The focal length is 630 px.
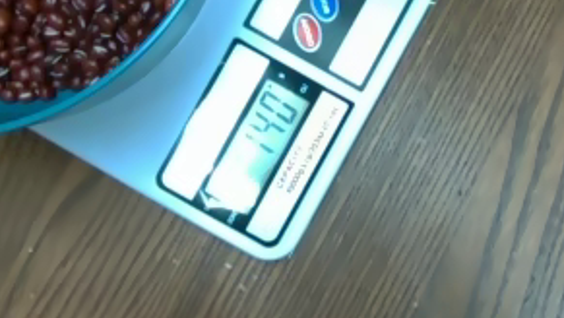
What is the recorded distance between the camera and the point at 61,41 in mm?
225

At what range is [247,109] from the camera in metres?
0.254

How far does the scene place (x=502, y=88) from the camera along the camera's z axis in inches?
10.36

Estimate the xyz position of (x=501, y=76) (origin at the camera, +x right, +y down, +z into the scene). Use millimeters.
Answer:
(93, -35, 264)

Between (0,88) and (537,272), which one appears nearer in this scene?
(0,88)

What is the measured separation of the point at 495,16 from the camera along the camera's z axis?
26.6 cm

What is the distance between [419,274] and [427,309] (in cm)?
1.4

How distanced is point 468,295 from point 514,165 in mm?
57

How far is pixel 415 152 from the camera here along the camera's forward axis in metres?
0.264

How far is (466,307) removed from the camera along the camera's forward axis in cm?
25.8

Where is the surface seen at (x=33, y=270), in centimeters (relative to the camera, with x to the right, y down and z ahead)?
(-10.6, 4.7, 27.3)

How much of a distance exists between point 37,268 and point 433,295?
16.7 cm

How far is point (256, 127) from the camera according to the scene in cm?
25.4

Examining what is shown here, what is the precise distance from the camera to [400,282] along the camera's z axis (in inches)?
10.24

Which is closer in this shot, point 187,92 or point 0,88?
point 0,88

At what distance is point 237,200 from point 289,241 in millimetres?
26

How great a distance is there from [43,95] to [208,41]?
0.067 meters

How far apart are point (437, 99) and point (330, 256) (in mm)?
80

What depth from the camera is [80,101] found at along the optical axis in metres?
0.173

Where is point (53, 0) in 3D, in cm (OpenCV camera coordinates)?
(-8.1, -5.6, 22.4)
